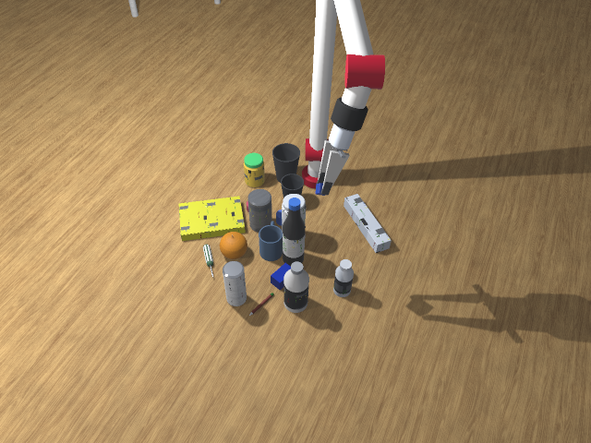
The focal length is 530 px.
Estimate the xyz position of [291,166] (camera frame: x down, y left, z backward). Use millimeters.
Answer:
(-168, 13, -1611)

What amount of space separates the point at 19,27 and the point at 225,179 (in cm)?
134.0

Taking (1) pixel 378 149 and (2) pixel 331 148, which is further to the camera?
(1) pixel 378 149

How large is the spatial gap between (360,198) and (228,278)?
1.692 feet

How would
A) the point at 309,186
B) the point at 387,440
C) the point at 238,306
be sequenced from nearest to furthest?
1. the point at 387,440
2. the point at 238,306
3. the point at 309,186

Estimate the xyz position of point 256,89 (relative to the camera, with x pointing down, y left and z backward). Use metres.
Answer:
(-0.506, 0.150, -2.014)

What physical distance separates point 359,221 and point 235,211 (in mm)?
366

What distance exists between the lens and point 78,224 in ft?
5.089

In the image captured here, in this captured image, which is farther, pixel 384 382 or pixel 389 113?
pixel 389 113

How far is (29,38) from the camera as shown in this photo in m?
2.224

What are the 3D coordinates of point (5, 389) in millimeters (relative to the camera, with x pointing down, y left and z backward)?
(388, 672, -1219)

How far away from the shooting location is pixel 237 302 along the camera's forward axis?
1.358 m

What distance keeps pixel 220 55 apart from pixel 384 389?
150.9 centimetres

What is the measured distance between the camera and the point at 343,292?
1.382m

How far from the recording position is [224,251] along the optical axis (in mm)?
1436

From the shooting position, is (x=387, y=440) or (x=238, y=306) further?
(x=238, y=306)

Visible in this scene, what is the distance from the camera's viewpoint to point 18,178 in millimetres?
1673

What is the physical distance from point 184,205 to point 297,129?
0.522m

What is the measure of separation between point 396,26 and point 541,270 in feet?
4.445

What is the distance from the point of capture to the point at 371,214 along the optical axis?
154.7 centimetres

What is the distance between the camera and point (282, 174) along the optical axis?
1.643 meters

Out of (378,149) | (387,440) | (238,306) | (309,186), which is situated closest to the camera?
(387,440)

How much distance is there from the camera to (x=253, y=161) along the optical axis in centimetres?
160.0
